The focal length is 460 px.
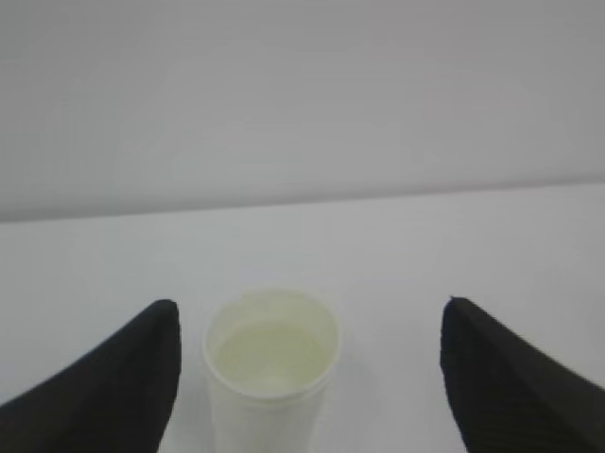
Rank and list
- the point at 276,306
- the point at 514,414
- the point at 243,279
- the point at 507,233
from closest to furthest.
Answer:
the point at 514,414 < the point at 276,306 < the point at 243,279 < the point at 507,233

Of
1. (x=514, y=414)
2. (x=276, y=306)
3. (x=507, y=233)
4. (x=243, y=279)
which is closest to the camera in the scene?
(x=514, y=414)

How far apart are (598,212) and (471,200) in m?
0.172

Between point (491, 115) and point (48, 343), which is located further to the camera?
point (491, 115)

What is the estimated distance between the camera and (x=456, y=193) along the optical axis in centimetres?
63.5

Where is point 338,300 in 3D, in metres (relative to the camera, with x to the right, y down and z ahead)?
(0.032, 0.078, 0.406)

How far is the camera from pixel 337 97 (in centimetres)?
50.9

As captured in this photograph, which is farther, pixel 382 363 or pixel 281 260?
pixel 281 260

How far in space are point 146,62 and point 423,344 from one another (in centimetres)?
35.6

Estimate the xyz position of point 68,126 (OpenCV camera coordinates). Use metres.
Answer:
(-0.231, -0.083, 0.463)

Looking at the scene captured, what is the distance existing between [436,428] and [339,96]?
1.117 feet

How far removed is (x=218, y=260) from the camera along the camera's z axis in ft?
1.446

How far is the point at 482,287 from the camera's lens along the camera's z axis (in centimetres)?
44.5

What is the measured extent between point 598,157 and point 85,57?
0.668m

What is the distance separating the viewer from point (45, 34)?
1.361 feet

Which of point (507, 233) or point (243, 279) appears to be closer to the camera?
point (243, 279)

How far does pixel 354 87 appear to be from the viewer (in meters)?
0.508

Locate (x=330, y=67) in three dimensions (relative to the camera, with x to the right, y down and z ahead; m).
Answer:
(0.029, -0.151, 0.488)

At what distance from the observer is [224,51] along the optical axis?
17.93 inches

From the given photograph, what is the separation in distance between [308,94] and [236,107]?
7.8 cm

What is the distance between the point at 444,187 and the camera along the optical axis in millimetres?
617

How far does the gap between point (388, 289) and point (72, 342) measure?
0.858 ft

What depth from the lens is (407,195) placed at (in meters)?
0.610
